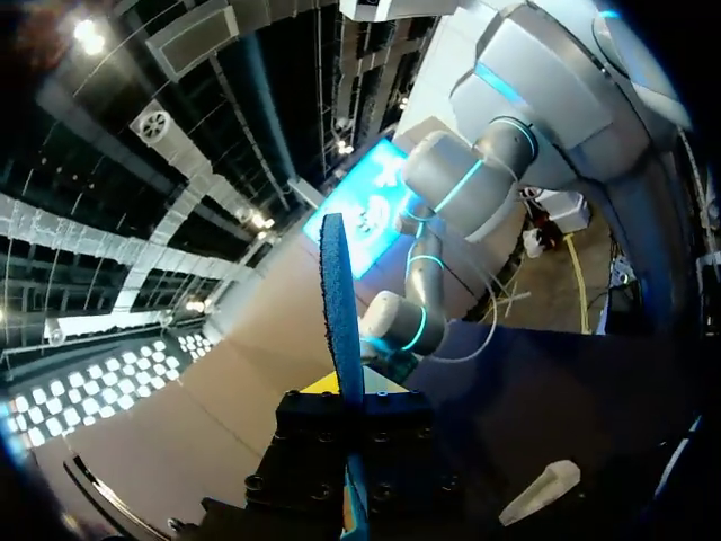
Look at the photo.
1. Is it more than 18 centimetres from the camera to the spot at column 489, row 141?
yes
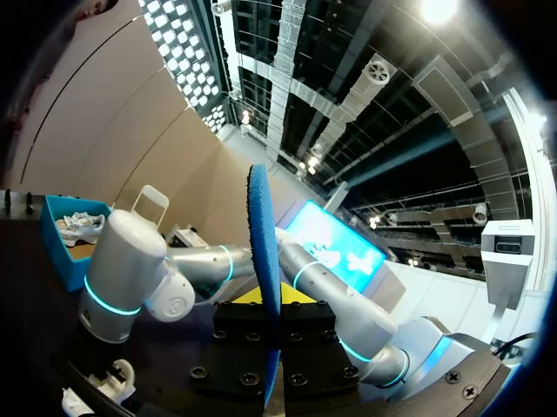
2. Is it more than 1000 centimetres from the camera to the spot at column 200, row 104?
no
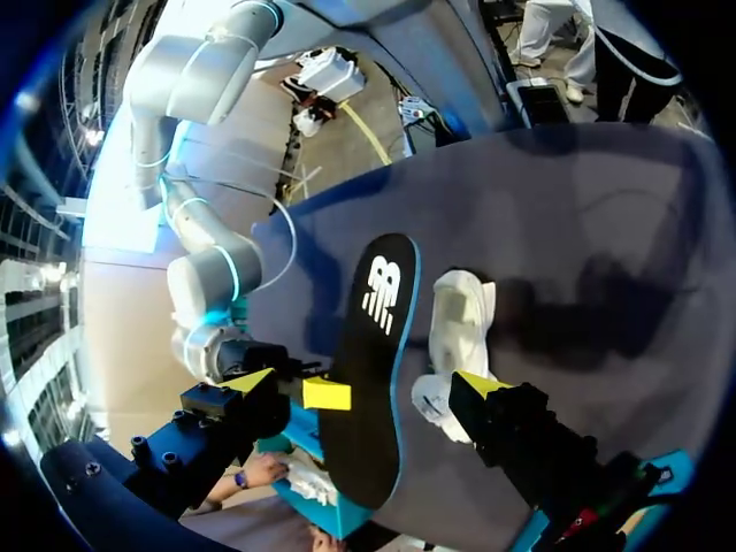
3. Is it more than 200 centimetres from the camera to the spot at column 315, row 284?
no
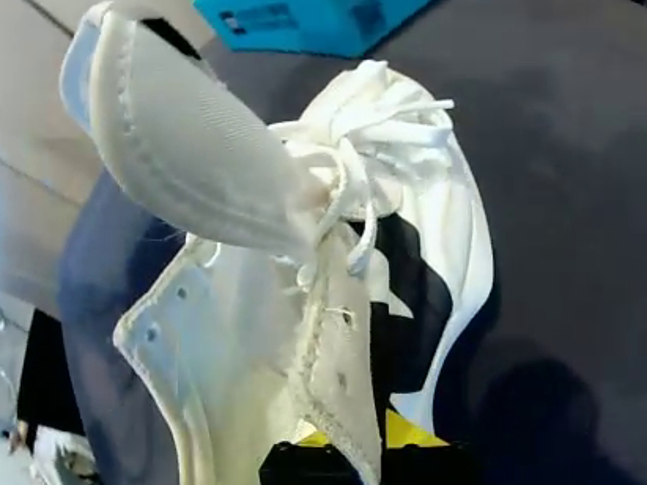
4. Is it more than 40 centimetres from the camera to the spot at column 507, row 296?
no
